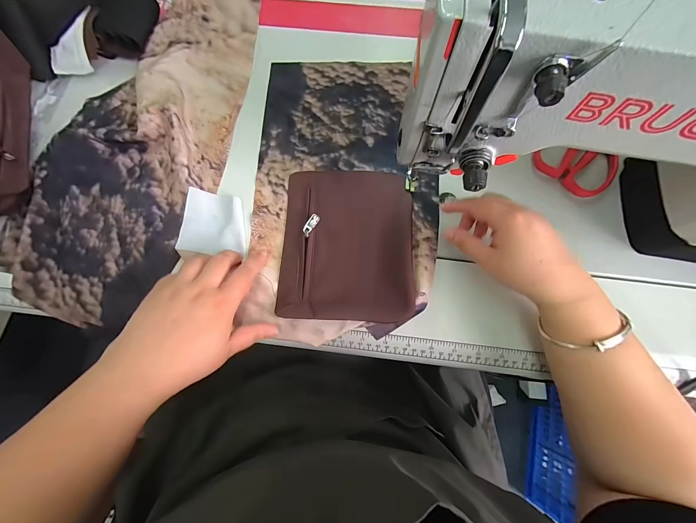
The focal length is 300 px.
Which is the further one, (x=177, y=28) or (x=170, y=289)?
(x=177, y=28)

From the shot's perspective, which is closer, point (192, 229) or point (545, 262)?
point (545, 262)

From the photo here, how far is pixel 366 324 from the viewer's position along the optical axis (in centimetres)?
32.3

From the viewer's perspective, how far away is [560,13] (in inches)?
6.10

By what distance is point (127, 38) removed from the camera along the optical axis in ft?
1.32

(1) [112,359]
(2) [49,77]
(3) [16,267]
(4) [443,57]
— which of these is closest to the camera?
(4) [443,57]

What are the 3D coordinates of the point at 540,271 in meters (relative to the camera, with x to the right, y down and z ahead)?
(0.166, 0.009, 0.259)

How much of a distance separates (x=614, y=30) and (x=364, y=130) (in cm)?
27.7

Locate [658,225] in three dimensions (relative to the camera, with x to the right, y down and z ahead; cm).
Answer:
(33.2, -3.9, 32.1)

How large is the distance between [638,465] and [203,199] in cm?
49.9

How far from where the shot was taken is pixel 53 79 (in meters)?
0.42

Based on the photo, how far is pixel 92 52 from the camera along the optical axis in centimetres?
40.6

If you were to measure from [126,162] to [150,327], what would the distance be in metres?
0.26

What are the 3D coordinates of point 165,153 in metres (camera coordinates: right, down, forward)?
(-0.235, -0.138, 0.383)

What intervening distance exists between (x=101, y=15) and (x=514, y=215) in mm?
575

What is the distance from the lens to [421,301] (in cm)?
32.3

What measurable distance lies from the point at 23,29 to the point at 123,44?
0.11 meters

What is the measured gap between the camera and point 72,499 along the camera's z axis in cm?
19.7

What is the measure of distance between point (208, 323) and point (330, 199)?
194 millimetres

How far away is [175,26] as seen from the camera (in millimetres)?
443

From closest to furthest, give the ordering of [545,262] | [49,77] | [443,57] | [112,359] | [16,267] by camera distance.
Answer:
1. [443,57]
2. [112,359]
3. [545,262]
4. [16,267]
5. [49,77]

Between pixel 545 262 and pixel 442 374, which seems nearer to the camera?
pixel 545 262

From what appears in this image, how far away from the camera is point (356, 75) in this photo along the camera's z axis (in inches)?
16.77
